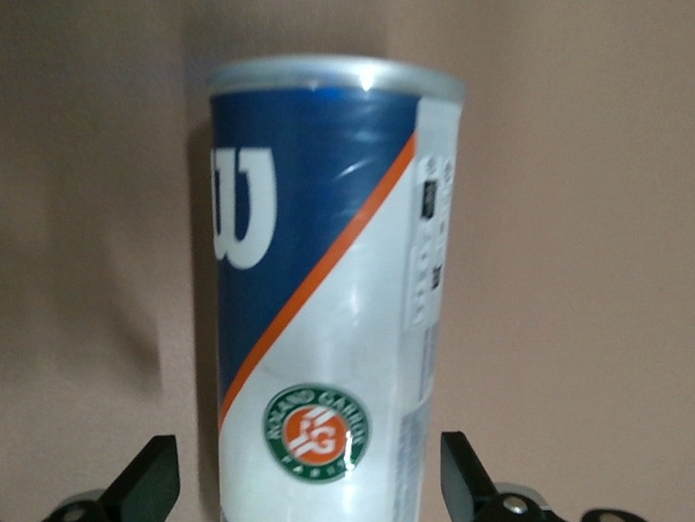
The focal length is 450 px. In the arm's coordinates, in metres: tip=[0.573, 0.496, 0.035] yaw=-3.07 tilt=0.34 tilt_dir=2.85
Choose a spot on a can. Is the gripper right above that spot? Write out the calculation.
Can: pixel (327, 300)
Where the gripper would land: (310, 441)
Offset right in the image ≈ -0.001 m
Offset up in the image ≈ 0.061 m
Image right, in the arm's axes = (cos(yaw), sin(yaw)) = (cos(-3.07), sin(-3.07)) = (-0.997, -0.072)
Image up, in the arm's axes = (-sin(yaw), cos(yaw)) = (0.072, -0.997)
Move = offset right · image right + offset up · image up = -0.001 · (-0.997, -0.072) + 0.061 · (0.072, -0.997) = (0.005, -0.061) m
Target = tip + move = (0.573, 0.496) + (0.005, -0.061) = (0.578, 0.435) m
Length of the move = √(0.005² + (-0.061)²) = 0.061 m
Lined up (within 0.02 m)? 0.061 ≥ 0.02, so no
